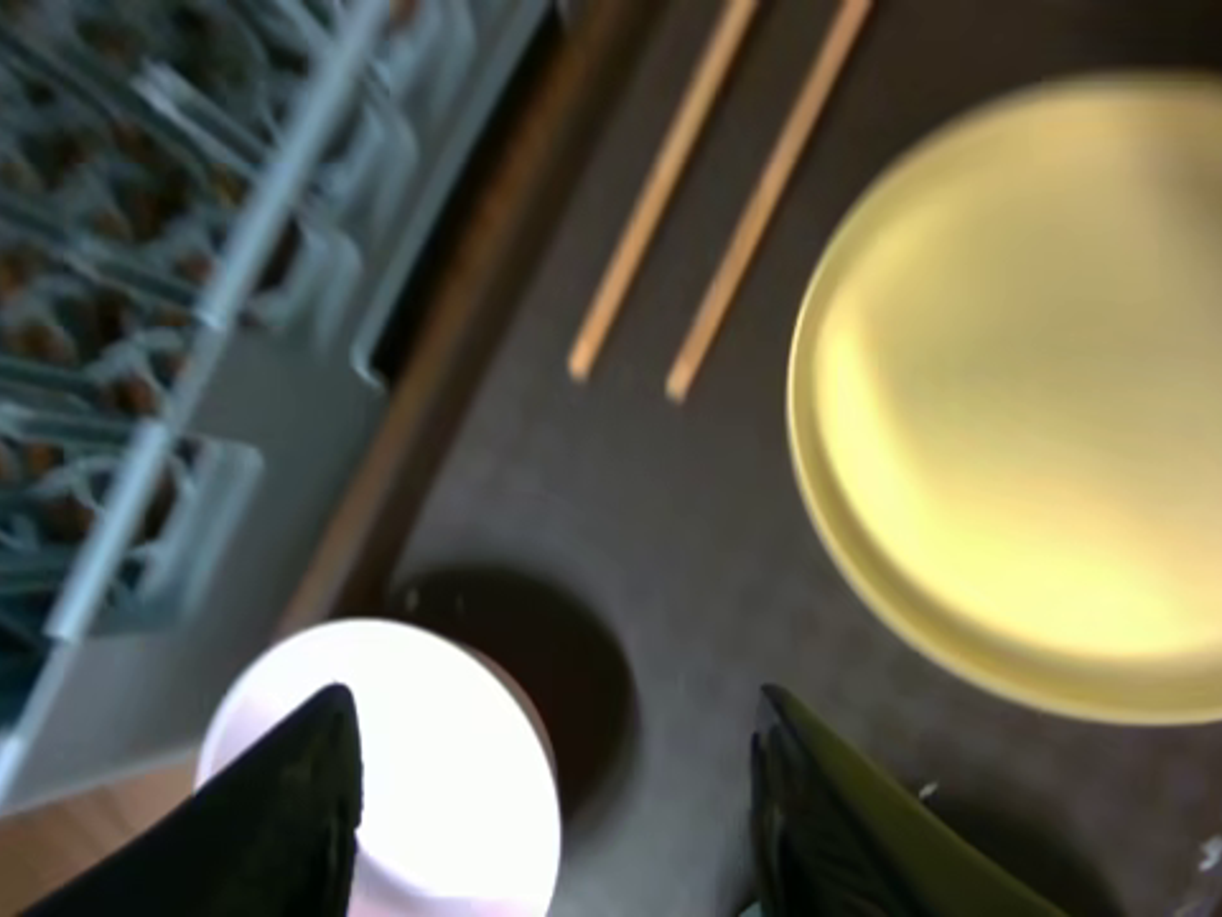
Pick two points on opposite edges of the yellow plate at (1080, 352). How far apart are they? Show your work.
Physical span ≈ 18.8 cm
Edge pixels: (1078, 82), (1078, 714)
Span in pixels = 714 - 82 = 632 px
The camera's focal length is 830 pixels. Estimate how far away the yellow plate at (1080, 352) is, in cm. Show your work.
Depth = focal length * physical span / span in pixels = 830 * 18.8 / 632 = 24.7 cm
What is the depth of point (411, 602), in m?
0.300
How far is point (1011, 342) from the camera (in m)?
0.257
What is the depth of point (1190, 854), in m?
0.239
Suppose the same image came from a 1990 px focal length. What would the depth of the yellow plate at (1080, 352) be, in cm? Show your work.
Depth = focal length * physical span / span in pixels = 1990 * 18.8 / 632 = 59.2 cm
